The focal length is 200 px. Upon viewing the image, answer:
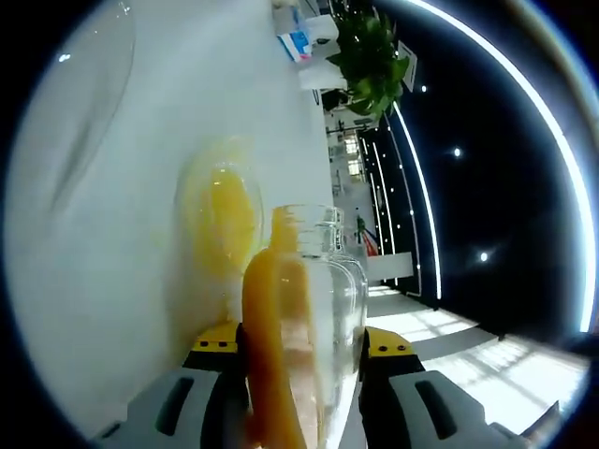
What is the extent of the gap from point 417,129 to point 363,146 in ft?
5.43

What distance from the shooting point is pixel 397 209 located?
184.23 inches

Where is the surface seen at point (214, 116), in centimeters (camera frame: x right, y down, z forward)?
(-6.6, -8.1, 11.1)

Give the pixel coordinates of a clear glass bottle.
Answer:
[314, 309]

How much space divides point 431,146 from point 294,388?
166.96 inches

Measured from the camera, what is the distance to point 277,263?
0.08 meters

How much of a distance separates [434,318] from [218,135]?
13.014 feet

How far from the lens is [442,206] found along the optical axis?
125.04 inches

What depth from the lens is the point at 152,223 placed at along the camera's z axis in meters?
0.07

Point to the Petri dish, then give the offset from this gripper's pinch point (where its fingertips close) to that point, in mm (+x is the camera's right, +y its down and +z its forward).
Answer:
[220,210], offset (-69, -68, -8)

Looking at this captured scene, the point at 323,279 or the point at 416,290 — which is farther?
the point at 416,290

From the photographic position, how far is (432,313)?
314.6 cm

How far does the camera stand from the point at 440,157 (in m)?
2.93

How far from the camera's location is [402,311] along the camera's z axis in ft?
12.70

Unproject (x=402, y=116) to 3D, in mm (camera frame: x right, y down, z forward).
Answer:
(2249, -2743, 3782)

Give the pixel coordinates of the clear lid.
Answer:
(89, 103)

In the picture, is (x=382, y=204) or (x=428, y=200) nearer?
(x=428, y=200)

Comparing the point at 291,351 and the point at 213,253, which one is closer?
the point at 291,351

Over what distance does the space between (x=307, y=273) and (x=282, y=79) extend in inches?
13.89

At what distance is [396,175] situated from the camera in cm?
459.1

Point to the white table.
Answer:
(112, 281)
